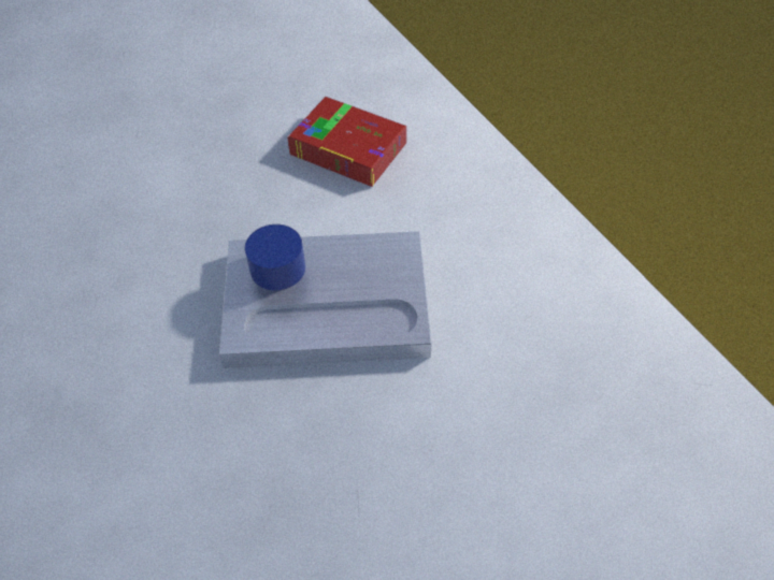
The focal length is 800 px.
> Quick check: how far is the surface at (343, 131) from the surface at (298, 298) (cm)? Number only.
12.3
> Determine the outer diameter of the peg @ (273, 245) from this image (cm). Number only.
2.9
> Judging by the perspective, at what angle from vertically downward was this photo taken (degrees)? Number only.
37
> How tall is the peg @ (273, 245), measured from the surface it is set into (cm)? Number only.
1.9
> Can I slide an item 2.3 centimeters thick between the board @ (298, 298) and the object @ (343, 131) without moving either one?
Yes
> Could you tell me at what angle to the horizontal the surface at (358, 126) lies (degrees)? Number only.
0
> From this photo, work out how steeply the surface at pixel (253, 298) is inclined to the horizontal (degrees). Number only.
0
